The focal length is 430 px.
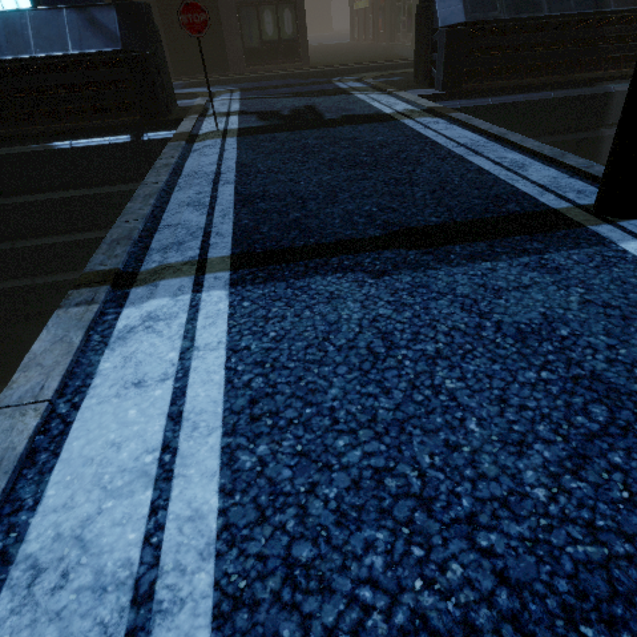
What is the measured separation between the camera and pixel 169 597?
1304mm

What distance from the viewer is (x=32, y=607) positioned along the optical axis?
1340 millimetres

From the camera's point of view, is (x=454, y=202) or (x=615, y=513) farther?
(x=454, y=202)

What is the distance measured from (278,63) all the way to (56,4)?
1175 cm

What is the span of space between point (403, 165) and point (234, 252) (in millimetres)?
2697

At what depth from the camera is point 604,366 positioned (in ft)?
6.47

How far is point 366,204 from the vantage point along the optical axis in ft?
13.5

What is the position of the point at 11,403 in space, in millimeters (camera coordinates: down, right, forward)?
(418, -1484, 2115)

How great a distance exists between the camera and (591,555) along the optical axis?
4.17 ft

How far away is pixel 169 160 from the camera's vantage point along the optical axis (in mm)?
6151

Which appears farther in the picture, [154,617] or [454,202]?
[454,202]

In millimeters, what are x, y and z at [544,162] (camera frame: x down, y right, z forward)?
(-1775, 2600, 4864)

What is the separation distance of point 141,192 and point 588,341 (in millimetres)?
4649

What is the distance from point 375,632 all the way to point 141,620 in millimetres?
700

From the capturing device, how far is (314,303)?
2.68m

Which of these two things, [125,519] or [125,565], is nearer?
[125,565]

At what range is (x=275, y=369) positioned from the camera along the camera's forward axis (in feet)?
7.17

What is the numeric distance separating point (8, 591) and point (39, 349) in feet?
4.67

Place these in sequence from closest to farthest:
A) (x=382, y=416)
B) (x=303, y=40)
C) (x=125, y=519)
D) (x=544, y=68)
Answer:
(x=125, y=519) → (x=382, y=416) → (x=544, y=68) → (x=303, y=40)

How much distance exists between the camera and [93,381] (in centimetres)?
229

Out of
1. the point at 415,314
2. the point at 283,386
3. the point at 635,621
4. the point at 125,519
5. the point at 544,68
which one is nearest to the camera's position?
the point at 635,621

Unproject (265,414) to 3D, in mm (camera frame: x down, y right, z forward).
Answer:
(438, -238, 1924)

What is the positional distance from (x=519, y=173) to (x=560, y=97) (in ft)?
23.5
